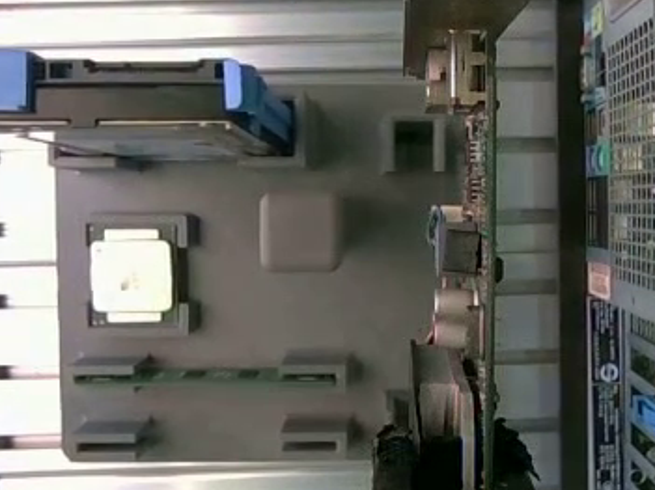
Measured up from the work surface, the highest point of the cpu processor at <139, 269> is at 0.023 m.
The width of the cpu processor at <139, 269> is 0.049 m.
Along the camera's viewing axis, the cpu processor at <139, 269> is 0.385 m out.
